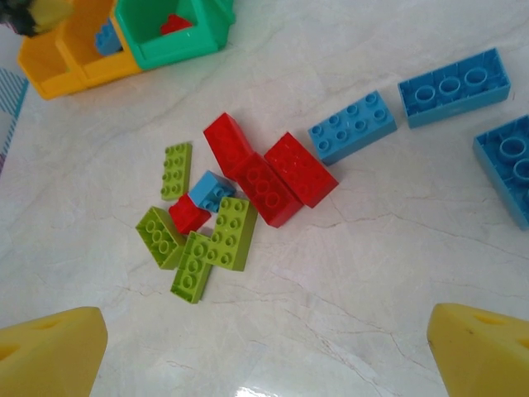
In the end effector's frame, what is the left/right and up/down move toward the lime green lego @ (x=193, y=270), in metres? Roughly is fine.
Left: 0.07 metres, down: 0.13 metres.
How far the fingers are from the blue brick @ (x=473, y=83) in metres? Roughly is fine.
About 0.23 metres.
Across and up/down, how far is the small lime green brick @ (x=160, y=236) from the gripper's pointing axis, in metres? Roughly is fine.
Left: 0.10 metres, down: 0.11 metres.
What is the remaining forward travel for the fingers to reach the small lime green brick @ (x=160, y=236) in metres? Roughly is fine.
About 0.21 metres.
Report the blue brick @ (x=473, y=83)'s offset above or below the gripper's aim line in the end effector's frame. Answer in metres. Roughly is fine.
Up: 0.05 metres.
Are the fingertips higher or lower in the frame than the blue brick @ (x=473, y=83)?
Lower.
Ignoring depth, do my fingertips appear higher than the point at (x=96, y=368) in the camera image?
Yes.
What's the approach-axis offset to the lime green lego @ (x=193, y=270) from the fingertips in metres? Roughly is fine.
About 0.19 metres.
